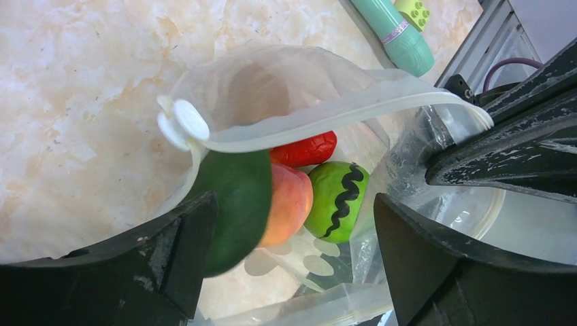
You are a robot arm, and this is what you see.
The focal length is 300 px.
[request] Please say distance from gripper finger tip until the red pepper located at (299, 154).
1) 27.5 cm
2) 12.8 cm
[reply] 2
